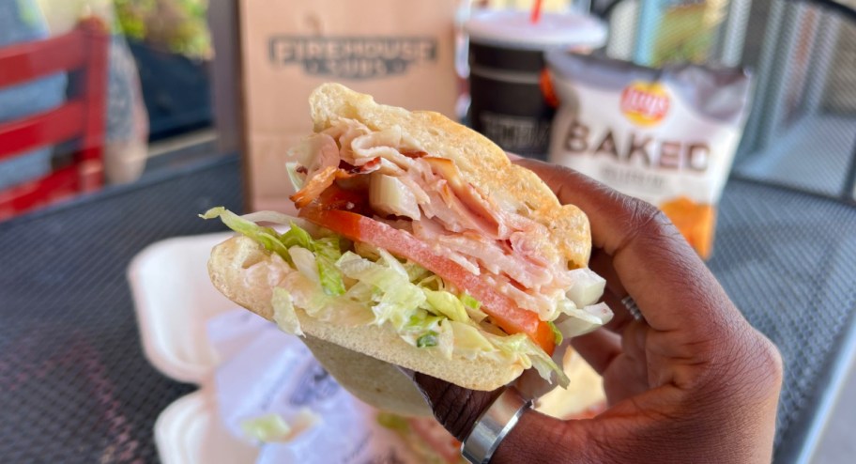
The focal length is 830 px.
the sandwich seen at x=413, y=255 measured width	3.6 in
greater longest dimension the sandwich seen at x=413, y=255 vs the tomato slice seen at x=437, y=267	the sandwich
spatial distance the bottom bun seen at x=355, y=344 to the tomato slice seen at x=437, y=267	1.3 in
